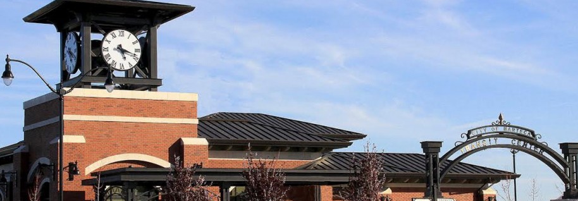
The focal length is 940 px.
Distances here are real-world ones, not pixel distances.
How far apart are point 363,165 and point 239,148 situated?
973cm

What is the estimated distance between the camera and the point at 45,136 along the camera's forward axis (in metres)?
36.1

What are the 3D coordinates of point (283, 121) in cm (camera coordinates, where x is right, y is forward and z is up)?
(-28, 4828, -109)

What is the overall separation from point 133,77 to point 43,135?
4.13 metres

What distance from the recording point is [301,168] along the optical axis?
39.6 metres

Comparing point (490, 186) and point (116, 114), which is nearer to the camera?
point (116, 114)

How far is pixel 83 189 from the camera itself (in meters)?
34.4

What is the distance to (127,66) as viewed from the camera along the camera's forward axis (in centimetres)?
3650

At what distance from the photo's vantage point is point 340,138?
46561mm

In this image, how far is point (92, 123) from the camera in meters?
35.0

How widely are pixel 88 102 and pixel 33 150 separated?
3.92 meters

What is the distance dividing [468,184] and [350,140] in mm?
6252

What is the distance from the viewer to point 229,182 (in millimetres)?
33586

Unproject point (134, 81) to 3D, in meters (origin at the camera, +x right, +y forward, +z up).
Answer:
(-6.02, 36.62, 0.73)

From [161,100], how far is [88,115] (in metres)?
3.06

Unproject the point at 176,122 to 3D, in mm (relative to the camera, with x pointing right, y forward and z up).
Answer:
(-4386, 36777, -853)

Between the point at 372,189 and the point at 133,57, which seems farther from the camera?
the point at 133,57

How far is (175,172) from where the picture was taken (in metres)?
32.3

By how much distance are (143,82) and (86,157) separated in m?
3.93

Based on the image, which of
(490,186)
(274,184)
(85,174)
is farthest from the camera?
(490,186)

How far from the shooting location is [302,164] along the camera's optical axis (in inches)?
1621

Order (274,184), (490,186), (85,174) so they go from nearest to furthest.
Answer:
(274,184) → (85,174) → (490,186)

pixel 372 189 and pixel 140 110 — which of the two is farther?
pixel 140 110
